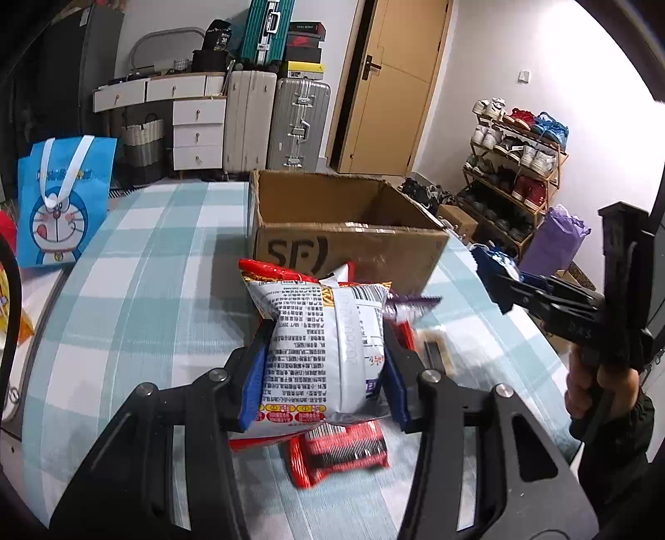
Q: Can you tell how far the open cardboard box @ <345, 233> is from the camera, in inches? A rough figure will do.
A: Approx. 9 inches
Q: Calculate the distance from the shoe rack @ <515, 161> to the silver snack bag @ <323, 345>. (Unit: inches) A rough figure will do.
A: Approx. 69 inches
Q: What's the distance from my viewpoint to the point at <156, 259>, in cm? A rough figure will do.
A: Approx. 29 centimetres
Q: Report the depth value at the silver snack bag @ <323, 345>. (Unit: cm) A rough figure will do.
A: Approx. 9 centimetres
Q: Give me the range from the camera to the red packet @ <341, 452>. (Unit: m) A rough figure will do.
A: Approx. 0.14 metres
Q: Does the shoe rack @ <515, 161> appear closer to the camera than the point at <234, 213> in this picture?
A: No
